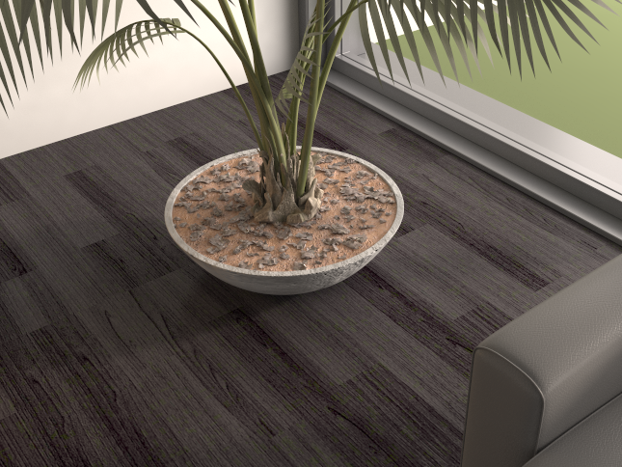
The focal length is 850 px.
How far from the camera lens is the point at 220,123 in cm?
302

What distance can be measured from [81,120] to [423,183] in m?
1.20

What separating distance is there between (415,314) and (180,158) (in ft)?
3.48

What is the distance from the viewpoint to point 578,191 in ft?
8.33

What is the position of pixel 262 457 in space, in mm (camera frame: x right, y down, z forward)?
(-99, 462, 1793)

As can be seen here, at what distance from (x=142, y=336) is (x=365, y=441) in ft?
2.07

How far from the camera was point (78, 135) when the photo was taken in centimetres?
297

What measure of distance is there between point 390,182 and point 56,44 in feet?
4.03

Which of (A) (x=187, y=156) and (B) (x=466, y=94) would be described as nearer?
(A) (x=187, y=156)

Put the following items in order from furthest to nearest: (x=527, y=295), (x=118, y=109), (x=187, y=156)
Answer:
(x=118, y=109), (x=187, y=156), (x=527, y=295)

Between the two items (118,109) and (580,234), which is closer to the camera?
(580,234)

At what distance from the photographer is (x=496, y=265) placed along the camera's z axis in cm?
231

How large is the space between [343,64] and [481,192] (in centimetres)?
94

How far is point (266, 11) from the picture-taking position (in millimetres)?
3204

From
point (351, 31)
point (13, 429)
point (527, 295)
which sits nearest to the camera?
point (13, 429)

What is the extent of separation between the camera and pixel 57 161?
2821 mm

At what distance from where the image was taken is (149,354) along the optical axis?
205cm

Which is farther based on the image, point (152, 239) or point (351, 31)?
point (351, 31)

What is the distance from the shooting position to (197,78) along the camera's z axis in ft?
10.4

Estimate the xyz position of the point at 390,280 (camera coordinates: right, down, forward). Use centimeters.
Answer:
(21, 12, 227)

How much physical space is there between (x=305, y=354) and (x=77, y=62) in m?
1.40

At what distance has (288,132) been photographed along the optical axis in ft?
7.07

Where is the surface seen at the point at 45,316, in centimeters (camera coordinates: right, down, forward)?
(-66, 21, 218)
